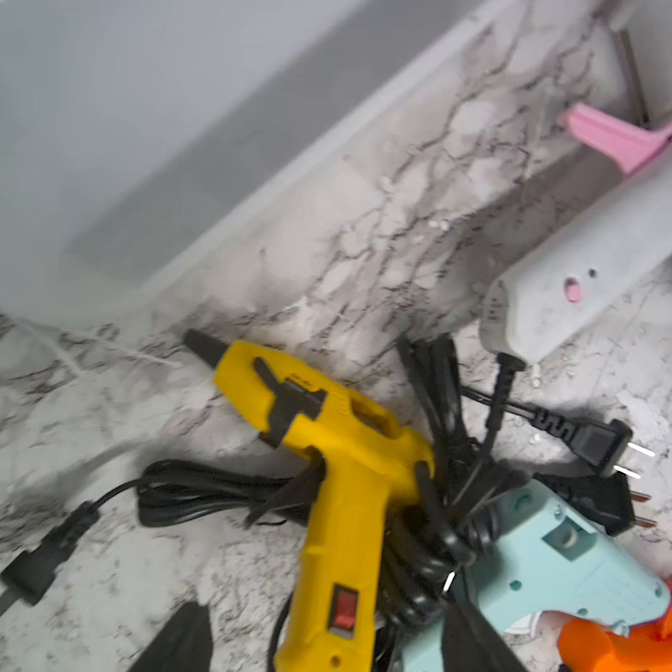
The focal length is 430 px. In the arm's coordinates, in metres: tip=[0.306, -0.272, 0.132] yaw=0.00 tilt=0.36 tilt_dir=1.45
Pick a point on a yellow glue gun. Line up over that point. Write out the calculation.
Yellow glue gun: pixel (306, 412)
Spot straight below the gripper: (307, 482)
Error right in the picture ≈ -0.001 m
Error up in the picture ≈ 0.028 m
Picture right, in the arm's axes = (cos(yaw), sin(yaw)) = (cos(0.00), sin(0.00)) = (1.000, 0.000)
Picture up, in the arm's axes = (-sin(yaw), cos(yaw)) = (0.000, 1.000)
Move = error right * picture right + error up * picture up = -0.001 * (1.000, 0.000) + 0.028 * (0.000, 1.000) = (-0.001, 0.028) m
New position = tip + move = (0.306, -0.272) + (-0.001, 0.028) = (0.305, -0.244) m
Distance to move = sqrt((-0.001)^2 + 0.028^2) = 0.028 m
Lined up to begin with (within 0.02 m)? 0.028 >= 0.02, so no
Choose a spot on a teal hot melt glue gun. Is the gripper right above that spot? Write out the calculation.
Teal hot melt glue gun: pixel (554, 564)
Spot straight below the gripper: (307, 482)
Error right in the picture ≈ 0.110 m
Error up in the picture ≈ -0.039 m
Picture right, in the arm's axes = (cos(yaw), sin(yaw)) = (cos(0.00), sin(0.00)) = (1.000, 0.000)
Picture up, in the arm's axes = (-sin(yaw), cos(yaw)) = (0.000, 1.000)
Move = error right * picture right + error up * picture up = 0.110 * (1.000, 0.000) + (-0.039) * (0.000, 1.000) = (0.110, -0.039) m
New position = tip + move = (0.306, -0.272) + (0.110, -0.039) = (0.416, -0.311) m
Distance to move = sqrt(0.110^2 + (-0.039)^2) = 0.117 m
Lined up (within 0.02 m)? 0.117 >= 0.02, so no
